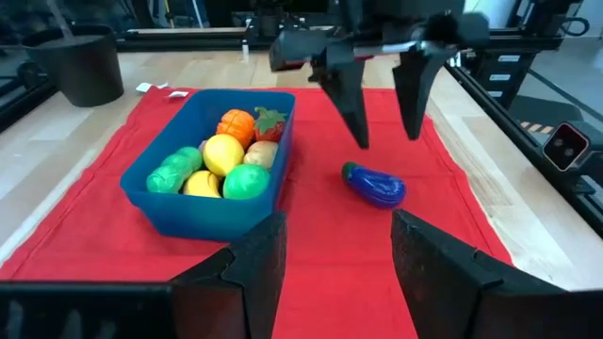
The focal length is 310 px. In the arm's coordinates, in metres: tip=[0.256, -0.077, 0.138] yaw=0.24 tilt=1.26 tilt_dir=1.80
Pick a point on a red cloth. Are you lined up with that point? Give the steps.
Red cloth: at (312, 239)
Going straight down, the gripper lands: below the picture
Error right in the picture: about 0.001 m
Error up in the picture: about 0.107 m
Picture right, in the arm's axes = (cos(yaw), sin(yaw)) = (cos(0.24), sin(0.24)) = (0.971, 0.238)
Picture up, in the arm's axes = (-sin(yaw), cos(yaw)) = (-0.238, 0.971)
Move = error right * picture right + error up * picture up = 0.001 * (0.971, 0.238) + 0.107 * (-0.238, 0.971) = (-0.024, 0.104) m
New position = tip + move = (0.256, -0.077) + (-0.024, 0.104) = (0.232, 0.027) m
Length of the move = sqrt((-0.024)^2 + 0.104^2) = 0.107 m
Lined up (within 0.02 m)? 0.107 >= 0.02, so no
